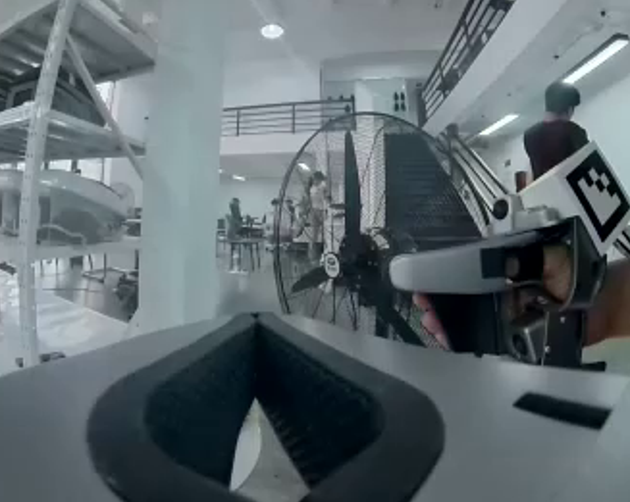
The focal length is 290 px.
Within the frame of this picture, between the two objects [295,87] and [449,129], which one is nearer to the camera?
[449,129]

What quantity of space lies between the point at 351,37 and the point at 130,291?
205.93 inches

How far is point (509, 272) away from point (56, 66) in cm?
102.6

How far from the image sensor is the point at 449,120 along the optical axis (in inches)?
167.85

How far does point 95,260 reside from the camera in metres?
2.963

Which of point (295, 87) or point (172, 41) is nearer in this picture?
point (172, 41)

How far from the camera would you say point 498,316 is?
0.211 metres

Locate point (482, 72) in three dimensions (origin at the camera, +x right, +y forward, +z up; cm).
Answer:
(217.6, 301.6, 202.4)

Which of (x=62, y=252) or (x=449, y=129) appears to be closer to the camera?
(x=62, y=252)

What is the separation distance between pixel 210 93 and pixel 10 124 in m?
0.753

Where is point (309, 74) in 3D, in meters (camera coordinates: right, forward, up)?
(0.004, 5.049, 3.439)

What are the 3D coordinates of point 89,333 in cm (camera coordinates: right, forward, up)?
(-89.8, 101.5, -40.2)

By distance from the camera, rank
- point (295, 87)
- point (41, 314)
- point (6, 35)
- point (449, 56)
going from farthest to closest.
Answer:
point (295, 87), point (449, 56), point (41, 314), point (6, 35)

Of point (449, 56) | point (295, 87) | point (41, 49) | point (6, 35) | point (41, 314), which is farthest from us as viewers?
point (295, 87)

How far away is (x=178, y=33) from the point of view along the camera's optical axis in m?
0.855

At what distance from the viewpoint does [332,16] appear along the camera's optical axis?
4.103 m

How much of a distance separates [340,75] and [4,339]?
235.33 inches

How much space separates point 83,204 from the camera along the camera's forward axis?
757 mm

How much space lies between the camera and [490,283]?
193mm

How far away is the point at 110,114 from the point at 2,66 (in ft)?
3.157

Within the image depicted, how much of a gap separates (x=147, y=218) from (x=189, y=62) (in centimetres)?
63.3

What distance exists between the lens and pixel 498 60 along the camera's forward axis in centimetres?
265.7

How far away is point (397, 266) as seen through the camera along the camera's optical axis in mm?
214
